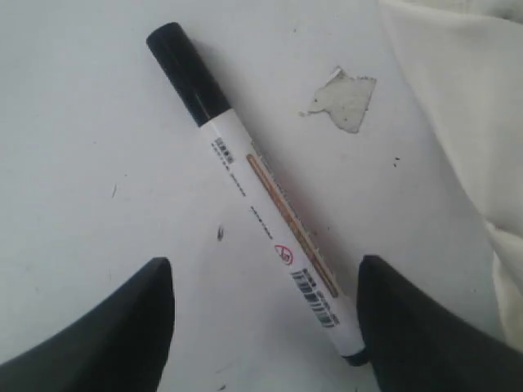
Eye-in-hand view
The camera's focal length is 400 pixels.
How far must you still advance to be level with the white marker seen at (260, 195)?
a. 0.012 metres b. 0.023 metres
b
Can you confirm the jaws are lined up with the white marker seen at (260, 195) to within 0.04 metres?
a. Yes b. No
a
